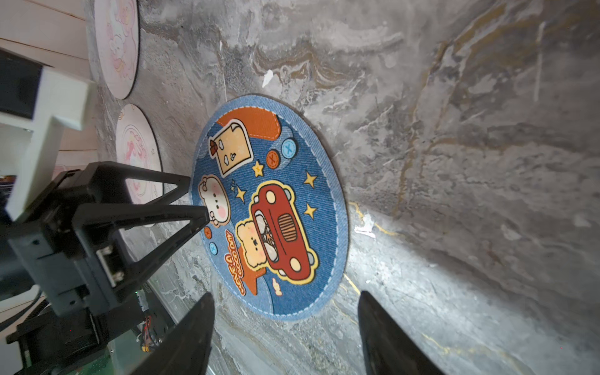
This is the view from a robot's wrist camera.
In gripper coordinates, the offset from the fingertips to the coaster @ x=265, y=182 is 2.1 cm left, 1.4 cm up and 8.8 cm forward.
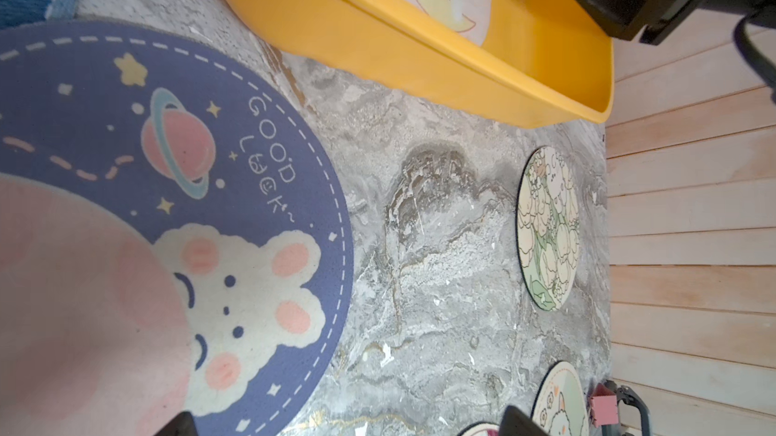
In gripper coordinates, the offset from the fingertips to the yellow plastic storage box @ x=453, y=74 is 5.7 cm right, 8.9 cm up and 12.9 cm forward.
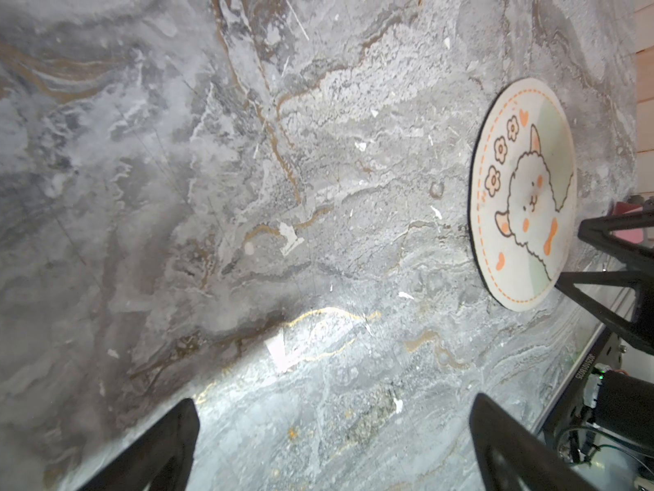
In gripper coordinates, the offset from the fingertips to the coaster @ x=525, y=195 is 16.1 cm right, 2.2 cm up and 16.4 cm forward.
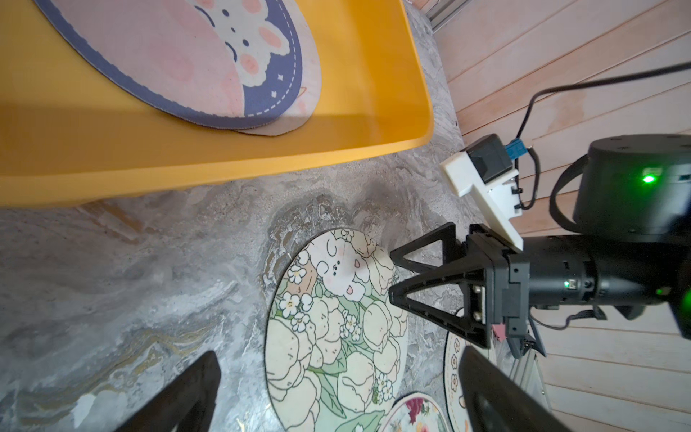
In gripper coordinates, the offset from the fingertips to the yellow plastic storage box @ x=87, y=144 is 13.8 cm left, 6.3 cm up and 7.3 cm forward.
